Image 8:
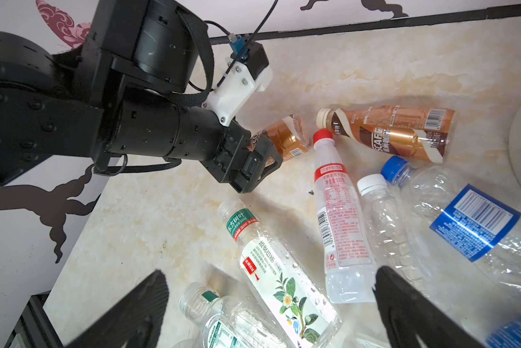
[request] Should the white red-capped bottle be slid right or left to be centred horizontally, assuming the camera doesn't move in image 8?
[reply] left
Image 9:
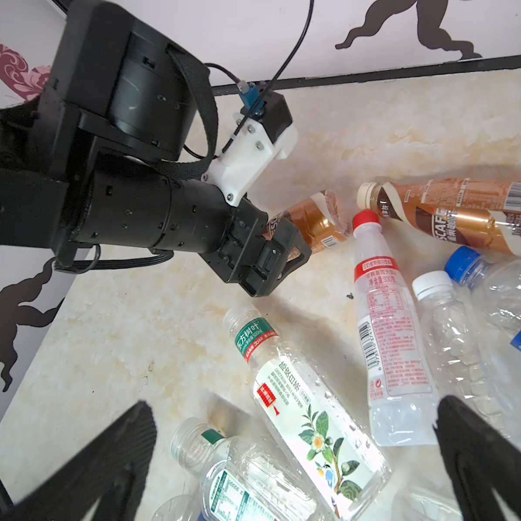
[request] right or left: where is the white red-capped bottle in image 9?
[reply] right
